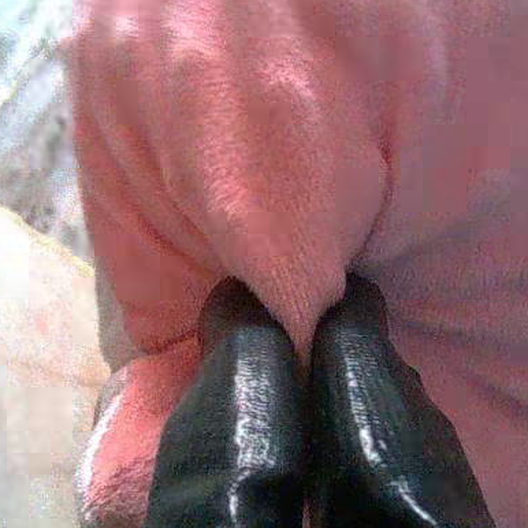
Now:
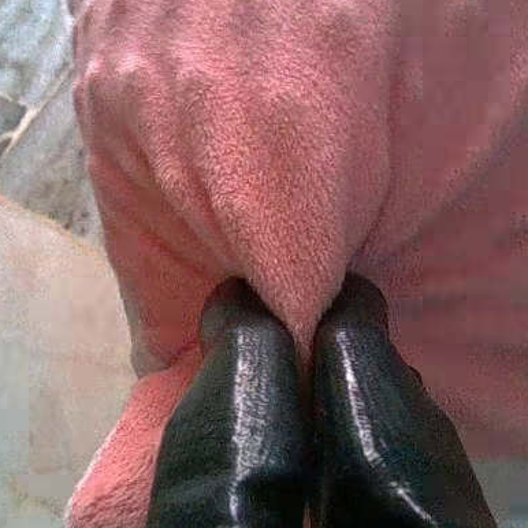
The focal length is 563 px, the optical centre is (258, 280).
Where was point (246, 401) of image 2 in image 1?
moved
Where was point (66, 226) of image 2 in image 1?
[28, 220]
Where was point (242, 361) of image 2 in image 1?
moved
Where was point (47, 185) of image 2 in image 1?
[12, 174]
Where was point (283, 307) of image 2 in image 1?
moved
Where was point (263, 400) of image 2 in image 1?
moved
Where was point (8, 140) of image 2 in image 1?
out of view
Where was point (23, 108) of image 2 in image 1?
out of view
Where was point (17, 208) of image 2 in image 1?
out of view
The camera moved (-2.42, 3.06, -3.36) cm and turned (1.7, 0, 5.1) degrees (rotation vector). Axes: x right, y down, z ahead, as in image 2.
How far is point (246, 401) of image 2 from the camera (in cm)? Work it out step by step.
Match in image 1: it moved, so can't triangulate
Estimated depth ≈ 6.4 cm
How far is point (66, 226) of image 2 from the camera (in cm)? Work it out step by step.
Match in image 1: (28, 220)
Lens distortion: small
Without the rotation = (28, 220) rotated by (-1.7, 0, -5.1) degrees = (25, 257)
Disparity in x = 25 − 66 = -41 px
Pixels from centre = 25 − 258 = -233 px
Depth = (focal length × move right − pixels from centre × move ahead) / disparity = (563 × (-2.42) − (-233) × (-3.36)) / (-41) = (-1362.46 − 782.88) / (-41) = -2145.34 / (-41) = 52.3 cm
